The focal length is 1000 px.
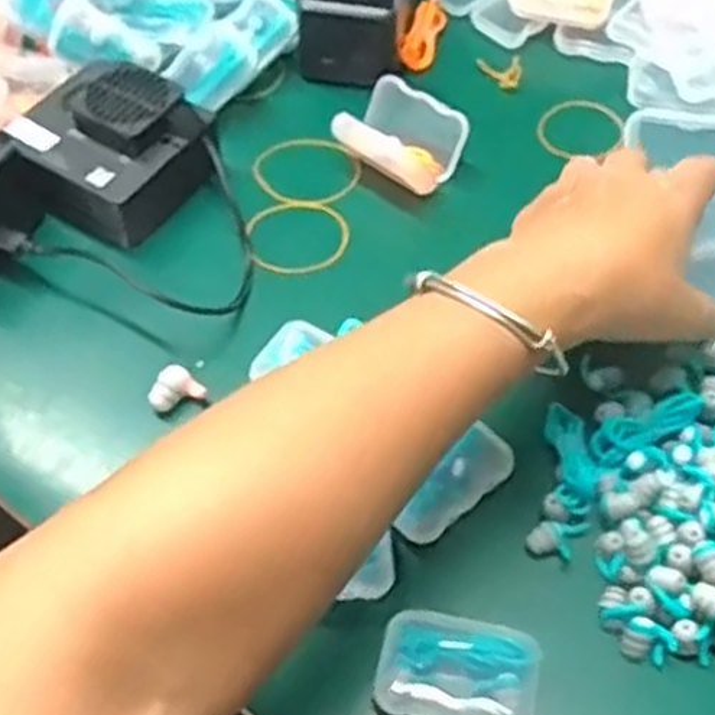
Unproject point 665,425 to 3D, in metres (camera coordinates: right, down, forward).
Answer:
(0.126, 0.028, 0.403)

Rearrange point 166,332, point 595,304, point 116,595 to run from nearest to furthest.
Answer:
1. point 116,595
2. point 595,304
3. point 166,332

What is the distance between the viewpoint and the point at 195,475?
0.866 ft

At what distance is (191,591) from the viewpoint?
24.4 cm

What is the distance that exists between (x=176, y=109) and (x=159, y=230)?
0.188 feet

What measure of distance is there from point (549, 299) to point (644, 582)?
0.112 m

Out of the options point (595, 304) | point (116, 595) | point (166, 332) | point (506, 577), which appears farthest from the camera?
point (506, 577)

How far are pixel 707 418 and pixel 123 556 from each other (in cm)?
26.4

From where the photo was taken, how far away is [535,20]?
559 millimetres

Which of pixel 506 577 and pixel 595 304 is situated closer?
pixel 595 304

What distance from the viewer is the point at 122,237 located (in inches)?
18.52

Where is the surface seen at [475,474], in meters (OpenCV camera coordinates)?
(0.047, 0.046, 0.392)

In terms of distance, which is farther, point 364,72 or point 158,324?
point 364,72

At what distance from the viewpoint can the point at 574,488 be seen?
0.378 m

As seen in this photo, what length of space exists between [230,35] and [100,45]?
0.211 feet

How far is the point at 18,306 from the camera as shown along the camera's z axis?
1.509ft

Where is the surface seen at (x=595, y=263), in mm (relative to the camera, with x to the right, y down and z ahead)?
(85, -34, 353)

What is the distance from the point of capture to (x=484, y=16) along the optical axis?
0.565m

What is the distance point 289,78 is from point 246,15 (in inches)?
1.55

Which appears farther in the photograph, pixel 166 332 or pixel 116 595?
pixel 166 332

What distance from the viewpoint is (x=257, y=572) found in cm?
25.5

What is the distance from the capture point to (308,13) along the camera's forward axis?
51.0 cm

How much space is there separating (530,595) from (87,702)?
1.034 ft
